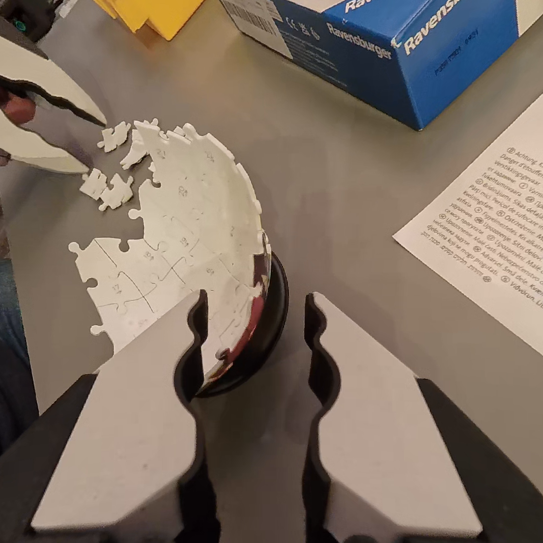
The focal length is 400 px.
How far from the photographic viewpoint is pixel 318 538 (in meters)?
0.136

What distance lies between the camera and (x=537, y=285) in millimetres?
143

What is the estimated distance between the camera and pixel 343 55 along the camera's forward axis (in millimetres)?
205

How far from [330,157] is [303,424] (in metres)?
0.138

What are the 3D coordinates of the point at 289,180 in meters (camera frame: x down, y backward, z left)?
(-0.047, -0.230, -0.010)

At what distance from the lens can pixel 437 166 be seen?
18.6 centimetres

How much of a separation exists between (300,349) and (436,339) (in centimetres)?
5.7

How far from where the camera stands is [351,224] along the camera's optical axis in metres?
0.195

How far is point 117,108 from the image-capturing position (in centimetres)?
38.3

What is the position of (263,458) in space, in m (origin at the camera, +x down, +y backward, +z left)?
(0.083, -0.162, 0.004)

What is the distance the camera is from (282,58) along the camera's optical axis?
28.2cm

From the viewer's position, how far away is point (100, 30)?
1.613ft

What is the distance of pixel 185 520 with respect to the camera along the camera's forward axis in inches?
2.63

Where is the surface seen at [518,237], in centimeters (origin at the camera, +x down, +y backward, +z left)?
(-1.0, -15.4, -9.1)
